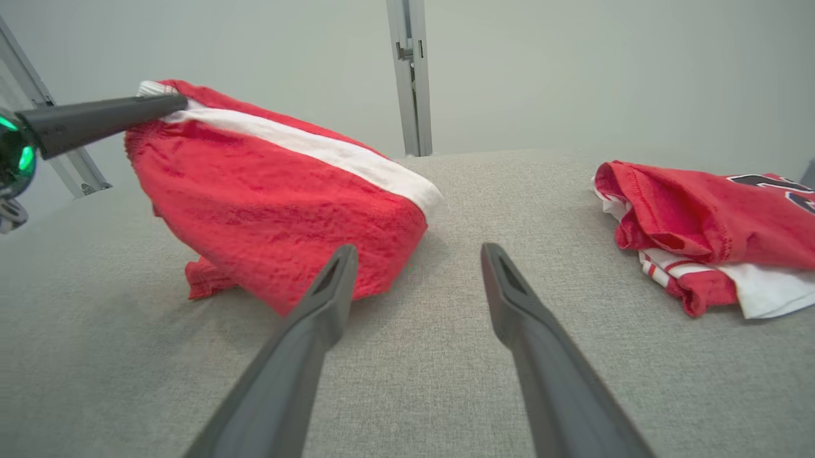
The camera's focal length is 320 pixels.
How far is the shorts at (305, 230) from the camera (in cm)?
20.3
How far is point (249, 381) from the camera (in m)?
0.06
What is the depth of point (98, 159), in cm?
93.5
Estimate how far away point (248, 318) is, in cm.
24.3
